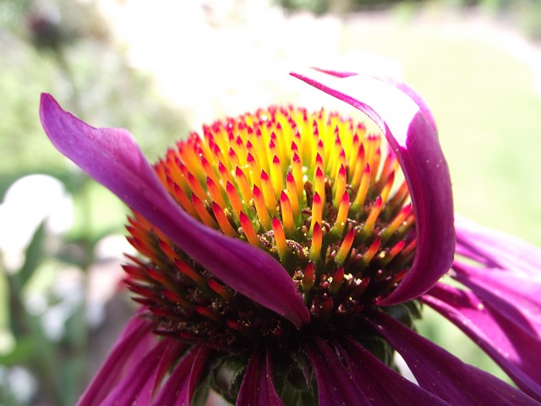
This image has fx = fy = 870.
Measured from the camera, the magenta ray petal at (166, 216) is 9.3 cm away.
